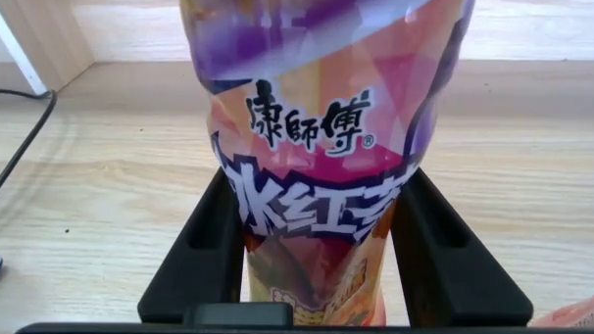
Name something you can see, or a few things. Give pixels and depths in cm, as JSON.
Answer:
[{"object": "white upright strip", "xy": [15, 42], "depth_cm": 34.8}]

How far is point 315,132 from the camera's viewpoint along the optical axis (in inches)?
2.64

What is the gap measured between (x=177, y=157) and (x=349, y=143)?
0.264m

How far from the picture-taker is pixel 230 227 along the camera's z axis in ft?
0.284

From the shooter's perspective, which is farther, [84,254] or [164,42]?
[164,42]

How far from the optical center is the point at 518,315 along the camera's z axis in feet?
0.211

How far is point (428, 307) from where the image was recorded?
7.8cm

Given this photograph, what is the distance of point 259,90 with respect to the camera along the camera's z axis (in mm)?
64

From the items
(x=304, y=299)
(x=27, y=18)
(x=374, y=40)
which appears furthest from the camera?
(x=27, y=18)

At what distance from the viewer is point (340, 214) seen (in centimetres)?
8.1

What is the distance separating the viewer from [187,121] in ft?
1.130

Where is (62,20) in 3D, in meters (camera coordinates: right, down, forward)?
(-0.304, -0.190, 0.406)

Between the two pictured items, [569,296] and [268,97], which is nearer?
[268,97]

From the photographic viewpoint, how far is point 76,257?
0.732ft

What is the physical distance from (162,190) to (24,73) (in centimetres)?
26.7

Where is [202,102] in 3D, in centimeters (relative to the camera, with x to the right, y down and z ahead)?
(-11.0, -7.5, 37.2)

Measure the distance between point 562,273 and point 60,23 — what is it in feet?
1.887

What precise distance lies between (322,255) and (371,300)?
42mm
